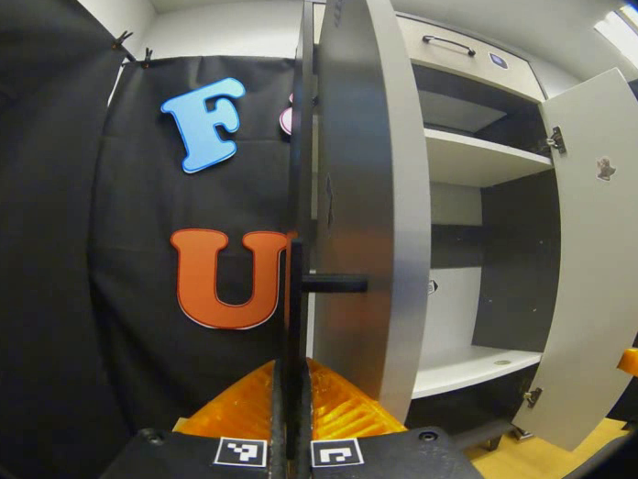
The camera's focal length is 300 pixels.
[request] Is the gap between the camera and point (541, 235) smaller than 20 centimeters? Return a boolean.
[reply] false
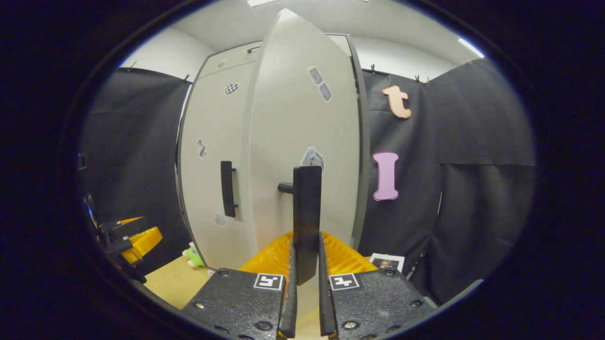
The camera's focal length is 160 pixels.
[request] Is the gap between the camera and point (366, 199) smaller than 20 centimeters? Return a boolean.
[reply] false
